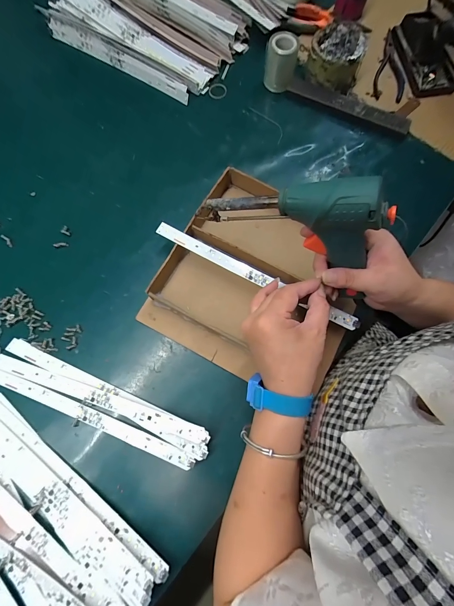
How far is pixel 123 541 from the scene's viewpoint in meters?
0.311

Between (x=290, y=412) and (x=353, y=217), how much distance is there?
0.594ft

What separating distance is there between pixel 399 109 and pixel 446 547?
1.994 ft

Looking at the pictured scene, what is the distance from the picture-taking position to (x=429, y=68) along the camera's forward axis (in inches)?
20.32

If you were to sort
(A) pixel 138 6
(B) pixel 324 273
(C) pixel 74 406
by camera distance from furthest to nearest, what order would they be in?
(A) pixel 138 6
(C) pixel 74 406
(B) pixel 324 273

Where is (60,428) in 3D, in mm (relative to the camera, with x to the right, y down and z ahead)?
(-205, 154, 355)

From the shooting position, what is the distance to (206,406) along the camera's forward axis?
369 mm

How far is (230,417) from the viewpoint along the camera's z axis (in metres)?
0.366

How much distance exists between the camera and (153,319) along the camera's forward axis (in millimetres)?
393

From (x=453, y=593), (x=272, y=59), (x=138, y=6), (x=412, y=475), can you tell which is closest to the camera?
(x=453, y=593)

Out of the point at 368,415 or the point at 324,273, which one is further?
the point at 324,273

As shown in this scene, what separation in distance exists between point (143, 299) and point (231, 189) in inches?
8.58

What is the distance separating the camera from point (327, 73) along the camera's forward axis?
47.0 cm

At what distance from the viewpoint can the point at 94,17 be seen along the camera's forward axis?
0.500m

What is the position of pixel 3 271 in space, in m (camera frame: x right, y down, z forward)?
(-0.319, -0.045, 0.410)

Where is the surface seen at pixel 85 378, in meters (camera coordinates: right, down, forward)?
(-0.181, 0.097, 0.369)

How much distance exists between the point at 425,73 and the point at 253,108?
1.040 ft

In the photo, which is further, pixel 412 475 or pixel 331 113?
pixel 331 113

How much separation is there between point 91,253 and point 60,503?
313mm

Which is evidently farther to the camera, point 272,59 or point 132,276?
point 272,59

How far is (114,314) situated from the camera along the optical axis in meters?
0.397

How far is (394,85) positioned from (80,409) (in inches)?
28.30

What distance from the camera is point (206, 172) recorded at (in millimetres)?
456
